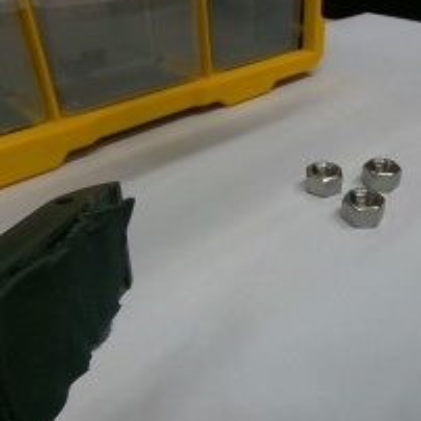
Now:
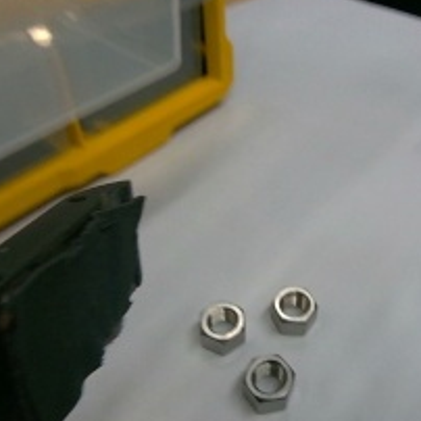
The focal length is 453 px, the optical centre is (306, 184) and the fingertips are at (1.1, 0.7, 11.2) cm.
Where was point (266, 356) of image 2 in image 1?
[361, 188]
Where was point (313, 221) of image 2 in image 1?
[394, 135]
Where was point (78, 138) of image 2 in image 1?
[207, 69]
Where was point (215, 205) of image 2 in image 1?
[311, 124]
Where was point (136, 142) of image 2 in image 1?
[247, 84]
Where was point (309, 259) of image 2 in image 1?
[393, 153]
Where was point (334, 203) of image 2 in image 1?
[411, 127]
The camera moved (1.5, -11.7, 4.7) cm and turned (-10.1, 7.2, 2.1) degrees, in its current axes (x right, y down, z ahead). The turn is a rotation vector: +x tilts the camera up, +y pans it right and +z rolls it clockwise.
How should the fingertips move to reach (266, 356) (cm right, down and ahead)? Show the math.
Match in image 1: (361, 188)
Lens distortion: small
With the camera's turn undone = (361, 188) rotated by (10.1, -7.2, -2.1) degrees = (303, 107)
Disparity in y = 107 - 356 = -249 px
Pixels from centre = 107 - 184 = -77 px
Depth = (focal length * move down - pixels from centre * move ahead) / disparity = (453 * (-11.7) - (-77) * 4.7) / (-249) = (-5300.1 - (-361.9)) / (-249) = -4938.2 / (-249) = 19.8 cm
Right of the camera = (x - centre x) * depth / focal length = (266 - 306) * 19.8 / 453 = -1.7 cm
Down from the camera = (y - centre y) * depth / focal length = (356 - 184) * 19.8 / 453 = 7.5 cm
Offset = (right, down, depth) - fingertips = (-1.7, 7.5, 19.8) - (1.1, 0.7, 11.2) = (-2.8, 6.8, 8.6) cm
Is that point where the fingertips would close? no
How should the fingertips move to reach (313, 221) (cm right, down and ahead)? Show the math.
Match in image 1: (394, 135)
Lens distortion: small
With the camera's turn undone = (394, 135) rotated by (10.1, -7.2, -2.1) degrees = (335, 51)
Disparity in y = 51 - 221 = -170 px
Pixels from centre = 51 - 184 = -133 px
Depth = (focal length * move down - pixels from centre * move ahead) / disparity = (453 * (-11.7) - (-133) * 4.7) / (-170) = (-5300.1 - (-625.1)) / (-170) = -4675 / (-170) = 27.5 cm
Right of the camera = (x - centre x) * depth / focal length = (313 - 306) * 27.5 / 453 = 0.4 cm
Down from the camera = (y - centre y) * depth / focal length = (221 - 184) * 27.5 / 453 = 2.2 cm
Offset = (right, down, depth) - fingertips = (0.4, 2.2, 27.5) - (1.1, 0.7, 11.2) = (-0.7, 1.5, 16.3) cm
Is that point where the fingertips would close? no
